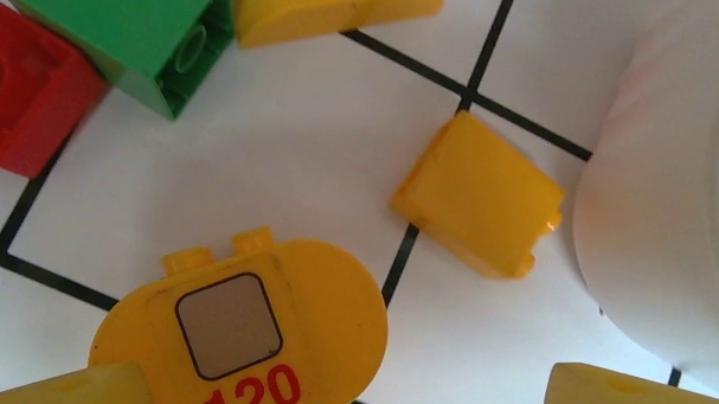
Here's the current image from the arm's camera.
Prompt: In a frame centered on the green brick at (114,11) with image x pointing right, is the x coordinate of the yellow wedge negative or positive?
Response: positive

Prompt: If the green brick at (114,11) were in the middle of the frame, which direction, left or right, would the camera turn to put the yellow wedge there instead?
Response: right

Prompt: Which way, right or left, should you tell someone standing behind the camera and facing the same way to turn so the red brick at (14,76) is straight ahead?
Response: left

